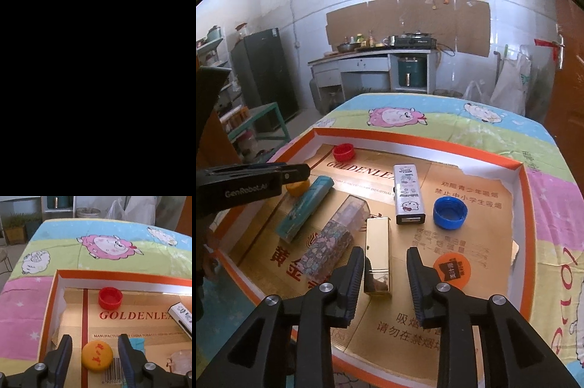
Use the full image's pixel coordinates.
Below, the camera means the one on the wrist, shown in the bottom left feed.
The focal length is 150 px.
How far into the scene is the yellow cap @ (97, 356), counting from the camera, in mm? 126
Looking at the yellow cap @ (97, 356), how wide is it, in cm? 2.9
